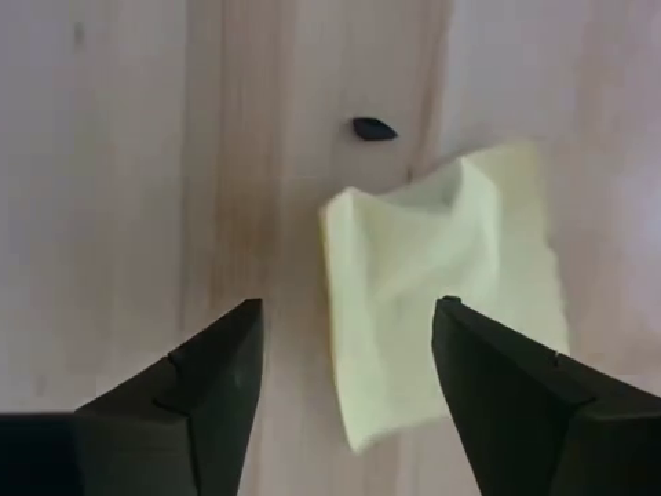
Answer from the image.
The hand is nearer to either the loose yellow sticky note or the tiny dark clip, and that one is the loose yellow sticky note.
